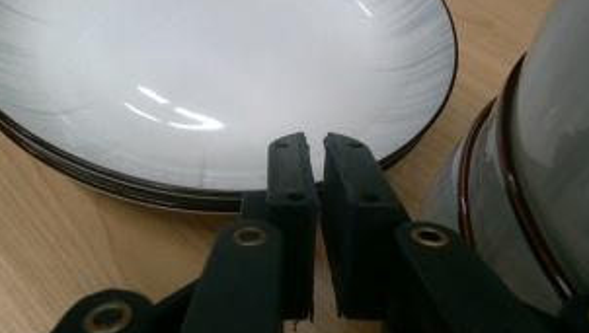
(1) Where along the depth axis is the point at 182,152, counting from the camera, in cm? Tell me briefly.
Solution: About 14.3 cm from the camera.
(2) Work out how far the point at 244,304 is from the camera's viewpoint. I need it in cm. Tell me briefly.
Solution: 5.6 cm, roughly.
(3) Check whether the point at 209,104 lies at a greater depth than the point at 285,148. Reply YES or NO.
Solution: YES.
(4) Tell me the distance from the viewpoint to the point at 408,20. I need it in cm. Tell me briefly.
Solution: Somewhere near 18.0 cm.
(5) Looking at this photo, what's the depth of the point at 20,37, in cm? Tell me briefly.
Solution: Roughly 14.0 cm.
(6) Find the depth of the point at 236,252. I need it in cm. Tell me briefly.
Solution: Roughly 6.6 cm.
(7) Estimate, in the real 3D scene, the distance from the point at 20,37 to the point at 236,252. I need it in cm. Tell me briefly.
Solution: Straight line: 12.7 cm.
